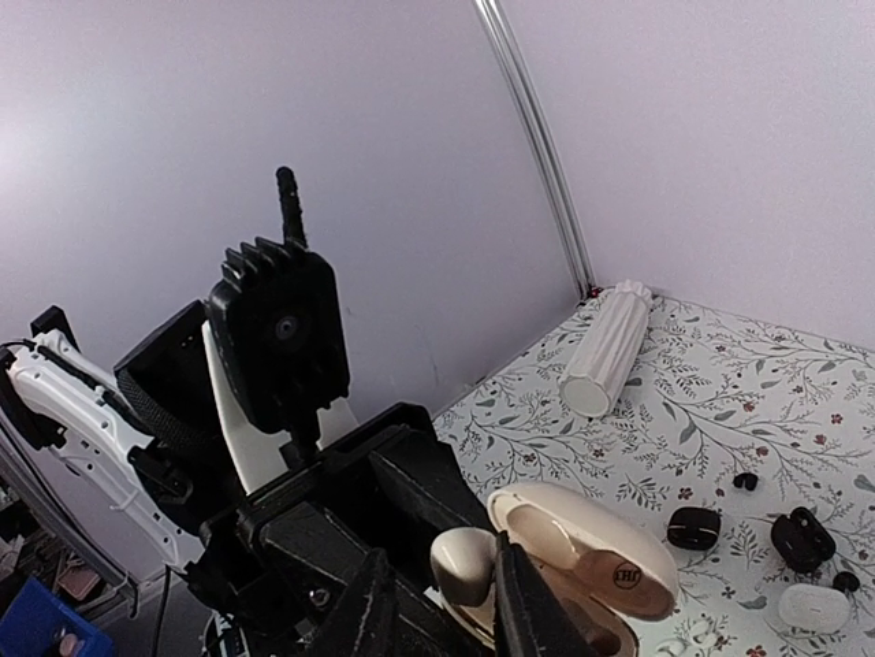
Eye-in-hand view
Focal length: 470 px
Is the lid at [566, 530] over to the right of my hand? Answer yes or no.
yes
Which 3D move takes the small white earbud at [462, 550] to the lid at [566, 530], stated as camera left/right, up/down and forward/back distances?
right 2.3 centimeters / up 0.1 centimeters / forward 0.6 centimeters
